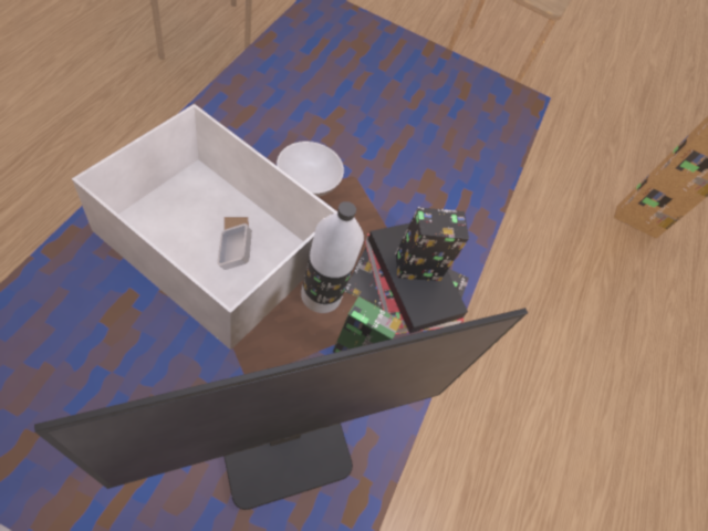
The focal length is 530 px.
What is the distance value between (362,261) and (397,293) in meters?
0.137

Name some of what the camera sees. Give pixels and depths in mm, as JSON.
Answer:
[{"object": "bottle", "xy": [332, 259], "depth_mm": 945}, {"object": "box", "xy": [365, 326], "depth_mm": 939}, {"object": "tray", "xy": [235, 247], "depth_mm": 1094}]

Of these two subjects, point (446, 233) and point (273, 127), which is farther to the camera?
point (273, 127)

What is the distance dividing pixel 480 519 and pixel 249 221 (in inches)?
45.33

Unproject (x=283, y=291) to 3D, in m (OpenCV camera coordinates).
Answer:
(-0.145, 0.054, 1.092)

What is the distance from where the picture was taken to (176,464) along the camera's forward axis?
2.638 feet

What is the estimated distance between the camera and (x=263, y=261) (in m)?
1.161

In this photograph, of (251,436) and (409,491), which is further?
(409,491)

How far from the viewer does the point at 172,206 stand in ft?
3.898

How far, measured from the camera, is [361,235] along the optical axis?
949 mm

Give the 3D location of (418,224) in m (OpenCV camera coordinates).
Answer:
(0.122, -0.078, 0.998)

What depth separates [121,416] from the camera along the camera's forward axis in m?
0.547

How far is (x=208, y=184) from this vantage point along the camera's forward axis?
1.238 meters

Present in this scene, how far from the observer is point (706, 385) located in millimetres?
2030

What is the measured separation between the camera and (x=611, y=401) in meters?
1.916

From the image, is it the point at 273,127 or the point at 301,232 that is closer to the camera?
the point at 301,232

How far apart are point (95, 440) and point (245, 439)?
0.850 feet

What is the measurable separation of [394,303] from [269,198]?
0.362 metres
